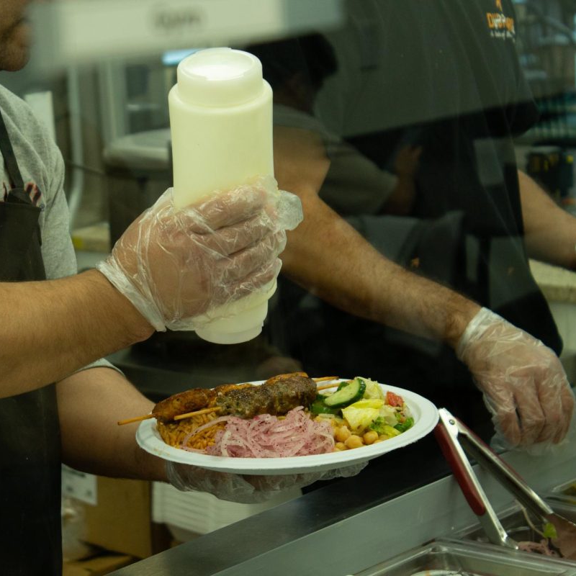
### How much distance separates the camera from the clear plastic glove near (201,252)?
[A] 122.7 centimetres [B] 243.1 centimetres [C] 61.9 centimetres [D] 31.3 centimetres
A

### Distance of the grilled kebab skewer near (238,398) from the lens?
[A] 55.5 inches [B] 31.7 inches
A

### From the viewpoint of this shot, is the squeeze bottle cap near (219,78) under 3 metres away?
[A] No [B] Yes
B

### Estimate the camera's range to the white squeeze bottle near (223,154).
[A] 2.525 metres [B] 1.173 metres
B

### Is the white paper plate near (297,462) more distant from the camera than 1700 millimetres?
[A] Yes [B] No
B

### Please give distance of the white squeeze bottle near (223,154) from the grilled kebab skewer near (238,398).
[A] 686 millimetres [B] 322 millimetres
B

